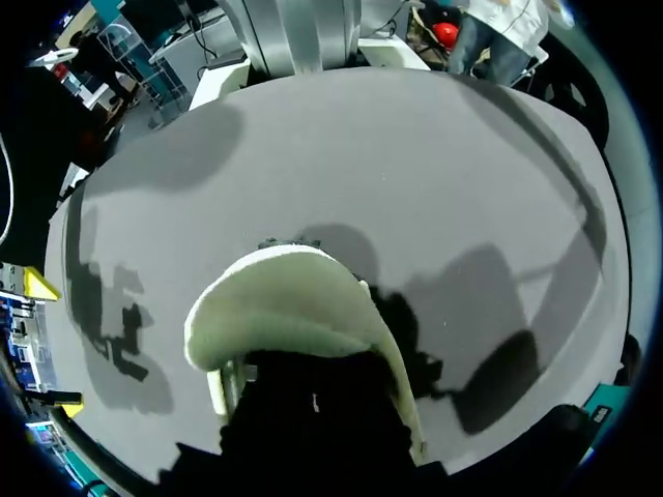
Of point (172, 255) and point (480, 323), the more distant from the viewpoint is point (172, 255).
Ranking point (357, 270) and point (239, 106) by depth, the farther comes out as point (239, 106).
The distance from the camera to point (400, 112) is 19.0 cm.
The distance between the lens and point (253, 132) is 20.0 cm.
